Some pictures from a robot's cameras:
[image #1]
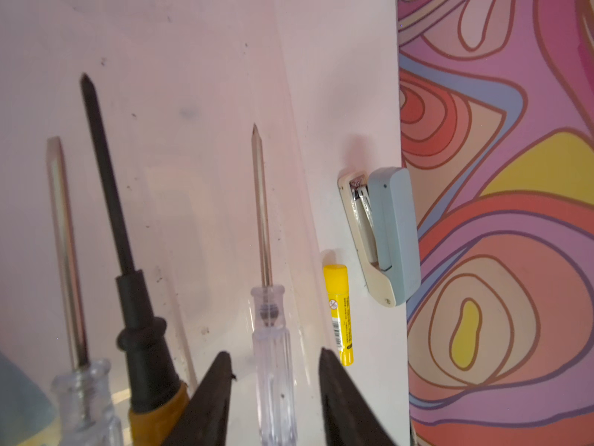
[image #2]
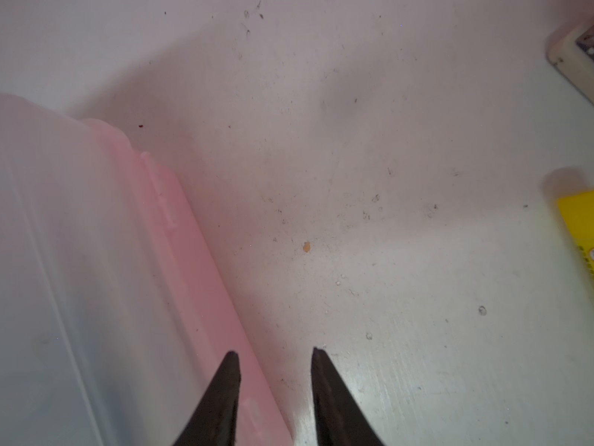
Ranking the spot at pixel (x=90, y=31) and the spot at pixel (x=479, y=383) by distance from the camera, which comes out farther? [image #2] The spot at pixel (x=90, y=31).
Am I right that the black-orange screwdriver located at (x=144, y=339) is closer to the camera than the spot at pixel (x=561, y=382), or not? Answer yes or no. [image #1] Yes.
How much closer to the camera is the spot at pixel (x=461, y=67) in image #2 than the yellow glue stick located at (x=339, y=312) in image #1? 7.1 centimeters.
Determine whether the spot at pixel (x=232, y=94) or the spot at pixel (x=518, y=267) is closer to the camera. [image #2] The spot at pixel (x=518, y=267).
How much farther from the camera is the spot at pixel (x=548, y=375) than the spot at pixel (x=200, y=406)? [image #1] 23.6 centimeters.
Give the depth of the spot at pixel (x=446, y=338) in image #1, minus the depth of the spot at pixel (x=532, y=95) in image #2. 19.7 centimeters.
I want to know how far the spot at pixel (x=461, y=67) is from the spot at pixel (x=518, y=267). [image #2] 13.9 centimeters.
